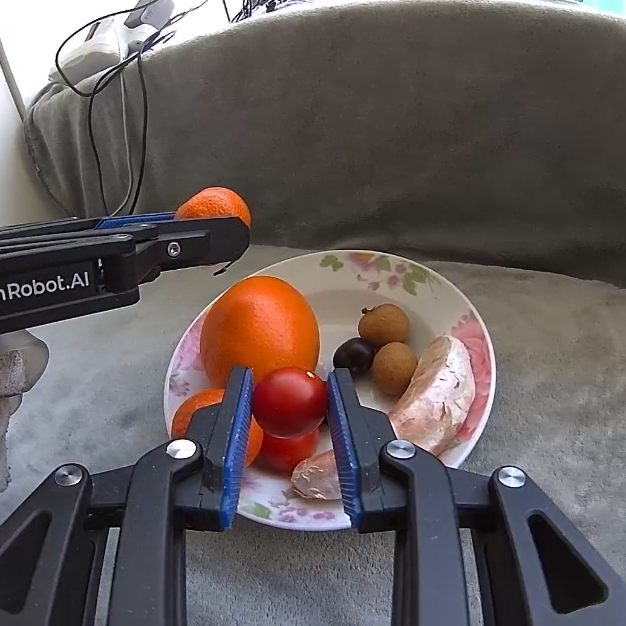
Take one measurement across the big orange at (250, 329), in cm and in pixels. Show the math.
True size: about 6.0 cm
Edges: (200, 341), (314, 316)
Apparent size = sqrt((314 - 200)^2 + (341 - 316)^2) = 117 px
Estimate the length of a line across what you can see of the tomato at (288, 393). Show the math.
True size: about 2.3 cm
Edges: (287, 367), (291, 437)
Apparent size = sqrt((291 - 287)^2 + (437 - 367)^2) = 70 px
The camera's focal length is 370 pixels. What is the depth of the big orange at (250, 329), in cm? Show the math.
Distance from the camera = focal length * true size / apparent size = 370 * 6.0 / 117 = 19.0 cm
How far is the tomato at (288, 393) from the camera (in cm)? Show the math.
Distance from the camera = focal length * true size / apparent size = 370 * 2.3 / 70 = 12.2 cm
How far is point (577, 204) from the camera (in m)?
0.207
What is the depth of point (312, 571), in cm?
13.3
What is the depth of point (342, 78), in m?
0.232
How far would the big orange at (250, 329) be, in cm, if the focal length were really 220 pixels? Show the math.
Distance from the camera = focal length * true size / apparent size = 220 * 6.0 / 117 = 11.3 cm
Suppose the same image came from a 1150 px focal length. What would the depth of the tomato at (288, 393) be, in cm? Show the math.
Distance from the camera = focal length * true size / apparent size = 1150 * 2.3 / 70 = 37.8 cm
